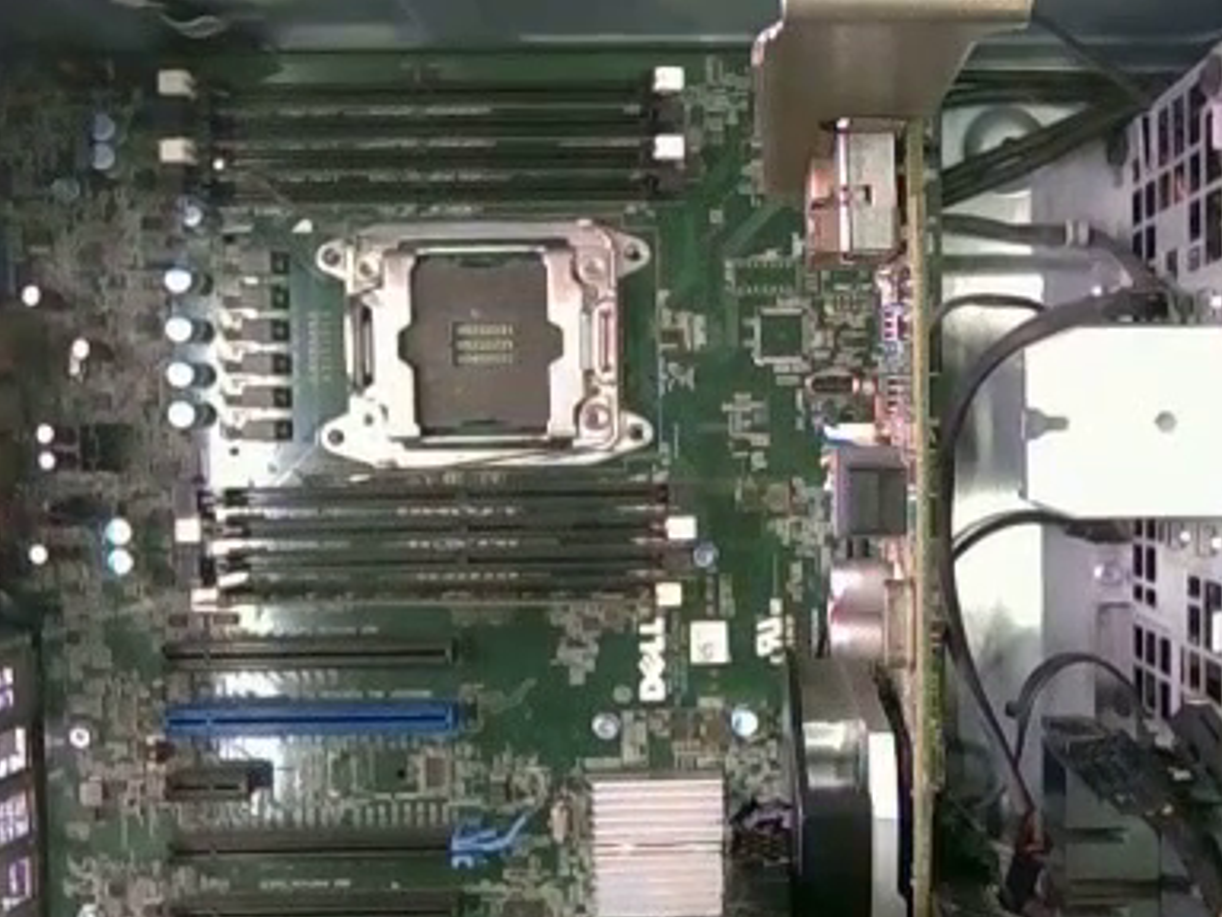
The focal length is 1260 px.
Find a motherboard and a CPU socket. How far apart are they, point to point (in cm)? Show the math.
Motherboard: at (459, 444), depth ≈ 38.9 cm
CPU socket: at (478, 323), depth ≈ 38.9 cm
Offset in the image plane ≈ 3.8 cm
Depth offset = 38.9 - 38.9 = 0.0 cm
Distance = √(offset in the image plane² + depth offset²) = √(3.8² + 0.0²) = 3.8 cm
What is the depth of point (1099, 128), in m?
0.404
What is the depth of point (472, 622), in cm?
39.4
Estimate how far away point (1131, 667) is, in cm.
40.8
